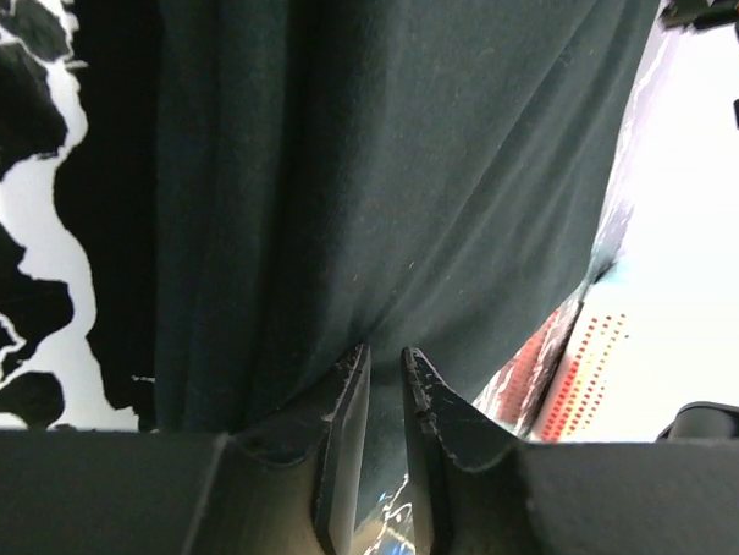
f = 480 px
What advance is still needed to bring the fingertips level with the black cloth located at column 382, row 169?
0.015 m
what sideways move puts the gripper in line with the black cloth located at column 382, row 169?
0.001 m to the right
